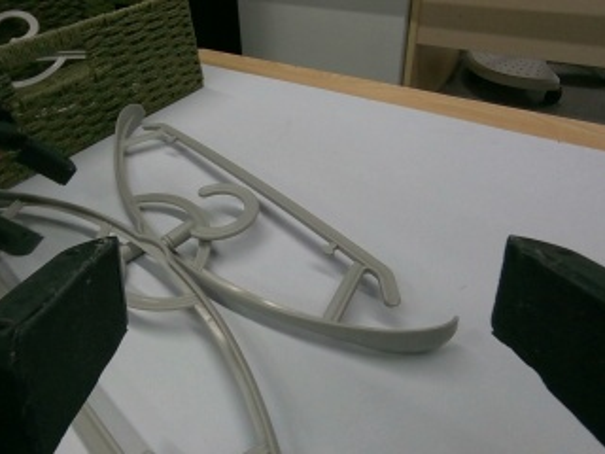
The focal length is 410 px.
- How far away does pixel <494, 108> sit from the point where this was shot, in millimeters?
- About 489 mm from the camera.
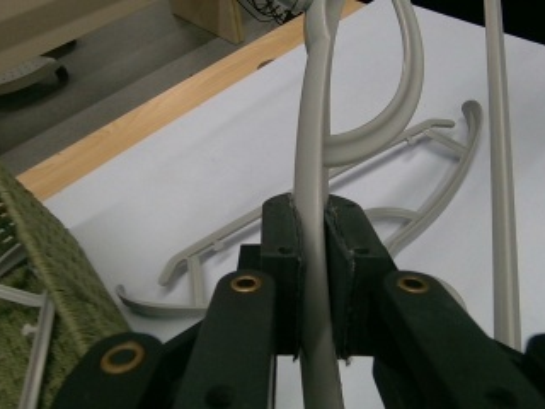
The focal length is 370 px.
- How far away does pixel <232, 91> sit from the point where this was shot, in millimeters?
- About 498 mm from the camera.
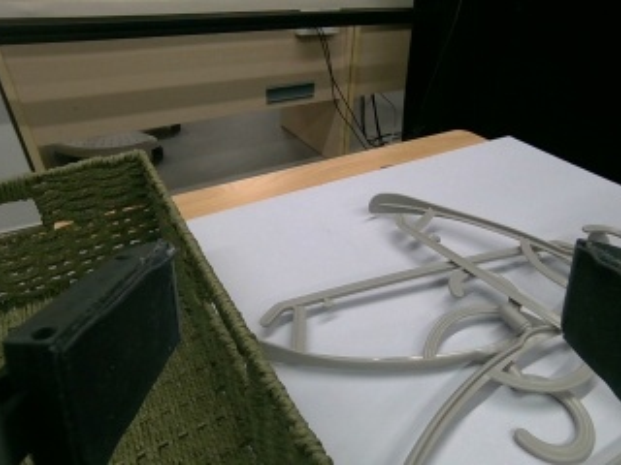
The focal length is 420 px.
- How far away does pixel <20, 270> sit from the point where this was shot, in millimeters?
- About 348 mm from the camera.
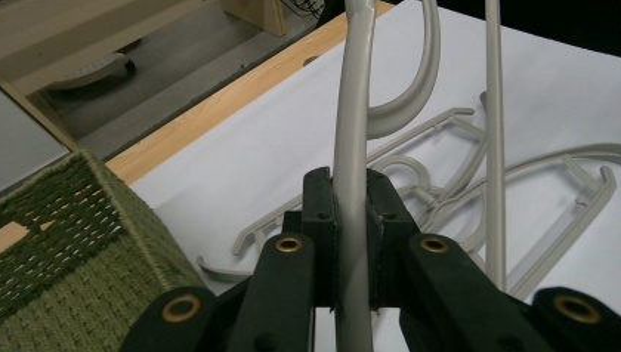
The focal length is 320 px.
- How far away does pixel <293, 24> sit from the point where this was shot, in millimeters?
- About 1783 mm from the camera.
